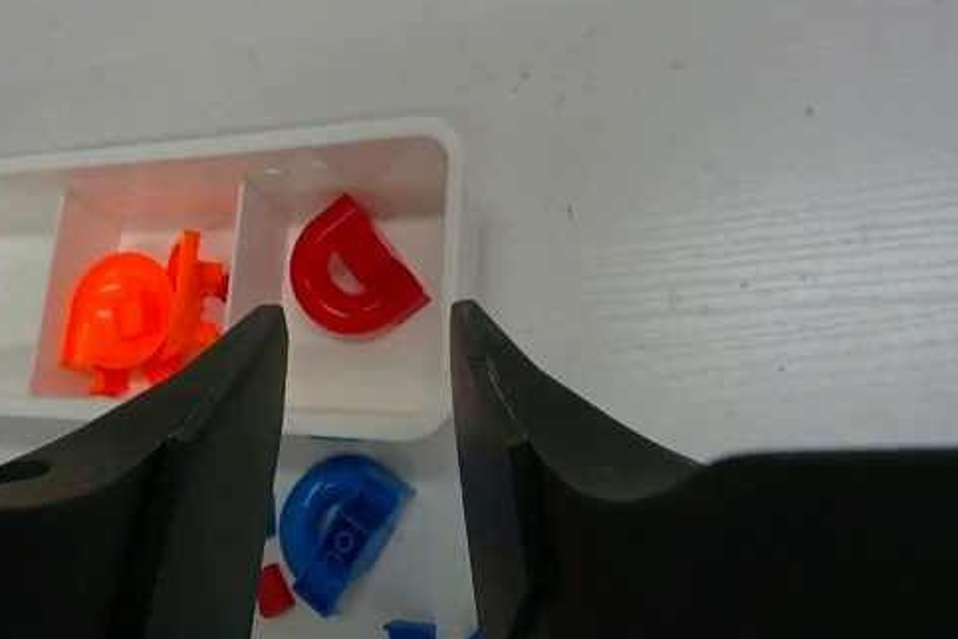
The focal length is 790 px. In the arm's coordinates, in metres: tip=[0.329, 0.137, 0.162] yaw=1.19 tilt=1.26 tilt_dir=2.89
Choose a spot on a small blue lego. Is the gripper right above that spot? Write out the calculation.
Small blue lego: at (340, 511)
Spot straight below the gripper: (532, 406)
Offset right in the picture ~ -0.064 m
Offset up in the picture ~ -0.033 m
Picture right, in the arm's axes = (cos(yaw), sin(yaw)) = (cos(1.19), sin(1.19)) = (0.372, 0.928)
Picture up, in the arm's axes = (-sin(yaw), cos(yaw)) = (-0.928, 0.372)
Move = offset right * picture right + offset up * picture up = -0.064 * (0.372, 0.928) + (-0.033) * (-0.928, 0.372) = (0.007, -0.072) m
Target = tip + move = (0.329, 0.137) + (0.007, -0.072) = (0.336, 0.065) m
Length of the move = sqrt(0.007**2 + (-0.072)**2) = 0.072 m
Lined up (within 0.02 m)? 0.072 >= 0.02, so no
